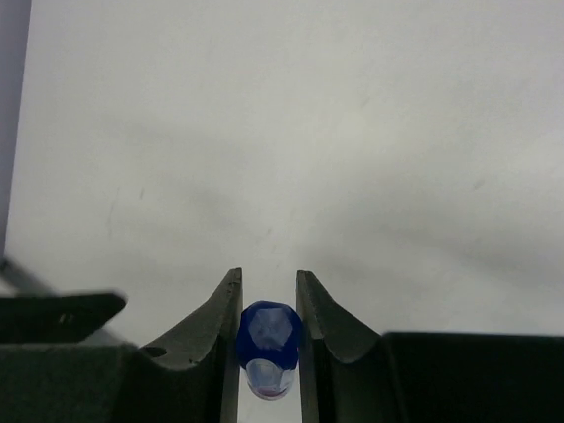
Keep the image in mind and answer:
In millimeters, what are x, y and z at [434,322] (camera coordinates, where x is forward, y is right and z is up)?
(263, 103, -75)

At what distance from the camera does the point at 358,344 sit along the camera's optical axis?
0.079 meters

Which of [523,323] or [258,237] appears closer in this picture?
[523,323]

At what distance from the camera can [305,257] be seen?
0.317 m

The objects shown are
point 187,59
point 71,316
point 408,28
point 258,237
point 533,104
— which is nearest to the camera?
point 71,316

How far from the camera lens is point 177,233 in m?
0.399

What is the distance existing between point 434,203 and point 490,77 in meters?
0.083

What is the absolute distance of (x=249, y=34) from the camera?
1.125 feet

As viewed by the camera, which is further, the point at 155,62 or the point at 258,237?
the point at 155,62

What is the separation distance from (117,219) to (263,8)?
28.3 centimetres

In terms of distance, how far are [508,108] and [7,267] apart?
2.397ft

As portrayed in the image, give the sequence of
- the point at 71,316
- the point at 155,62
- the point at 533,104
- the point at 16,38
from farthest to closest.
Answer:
the point at 16,38 > the point at 155,62 > the point at 533,104 > the point at 71,316

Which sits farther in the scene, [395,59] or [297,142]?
[297,142]

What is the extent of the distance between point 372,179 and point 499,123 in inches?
3.39

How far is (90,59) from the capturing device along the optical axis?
47.7 cm

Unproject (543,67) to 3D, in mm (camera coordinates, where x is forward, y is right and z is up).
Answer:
(228, 151, 83)

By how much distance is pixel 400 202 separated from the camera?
0.899 feet

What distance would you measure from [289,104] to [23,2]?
0.500 meters

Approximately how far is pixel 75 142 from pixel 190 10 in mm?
240

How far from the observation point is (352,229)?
11.58 inches

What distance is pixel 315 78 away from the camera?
309 mm

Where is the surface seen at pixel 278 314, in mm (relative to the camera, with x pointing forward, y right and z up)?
(129, -1, -34)

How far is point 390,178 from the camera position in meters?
0.277
